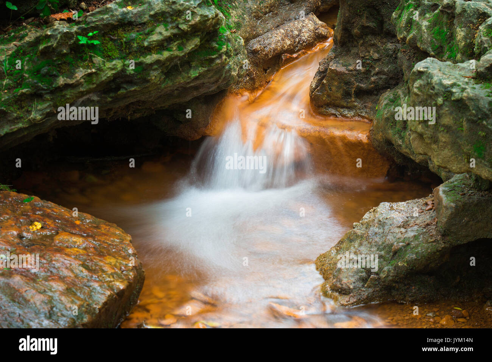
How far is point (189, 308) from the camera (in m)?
4.023
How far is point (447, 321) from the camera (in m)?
3.707
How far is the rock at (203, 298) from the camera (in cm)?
428.1
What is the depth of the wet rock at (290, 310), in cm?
410.5
